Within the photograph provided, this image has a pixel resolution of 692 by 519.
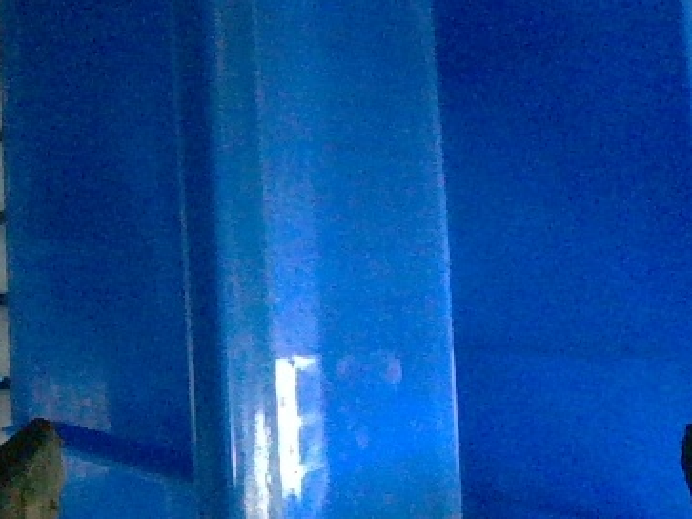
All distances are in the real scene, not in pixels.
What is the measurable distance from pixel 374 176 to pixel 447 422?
0.18m

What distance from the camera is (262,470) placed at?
0.19 m

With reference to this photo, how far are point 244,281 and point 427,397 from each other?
1.228 ft

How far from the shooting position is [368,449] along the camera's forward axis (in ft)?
1.62

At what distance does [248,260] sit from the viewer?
0.19m

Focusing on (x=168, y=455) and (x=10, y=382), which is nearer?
(x=168, y=455)

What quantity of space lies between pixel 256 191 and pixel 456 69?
39.9cm

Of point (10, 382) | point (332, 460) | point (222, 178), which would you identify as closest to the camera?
point (222, 178)

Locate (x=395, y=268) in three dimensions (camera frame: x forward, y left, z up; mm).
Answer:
(525, -33, -6)

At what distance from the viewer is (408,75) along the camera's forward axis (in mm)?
548

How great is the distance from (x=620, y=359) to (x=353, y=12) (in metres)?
0.28

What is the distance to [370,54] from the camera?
1.702 feet

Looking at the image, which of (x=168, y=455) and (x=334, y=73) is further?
(x=334, y=73)

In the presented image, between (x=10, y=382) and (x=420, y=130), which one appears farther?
(x=420, y=130)

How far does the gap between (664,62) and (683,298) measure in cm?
14.3

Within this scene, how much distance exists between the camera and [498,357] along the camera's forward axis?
546 millimetres

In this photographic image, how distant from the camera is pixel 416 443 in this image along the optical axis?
527 mm

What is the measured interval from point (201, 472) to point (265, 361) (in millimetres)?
32

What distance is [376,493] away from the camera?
1.624 ft

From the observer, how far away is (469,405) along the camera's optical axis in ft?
1.84

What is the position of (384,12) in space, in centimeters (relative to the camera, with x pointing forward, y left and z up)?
(53.1, -2.6, 17.0)

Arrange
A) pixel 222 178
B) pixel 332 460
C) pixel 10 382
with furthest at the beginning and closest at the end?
pixel 332 460, pixel 10 382, pixel 222 178

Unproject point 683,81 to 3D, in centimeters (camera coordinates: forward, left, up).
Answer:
(46.6, -20.0, 10.6)
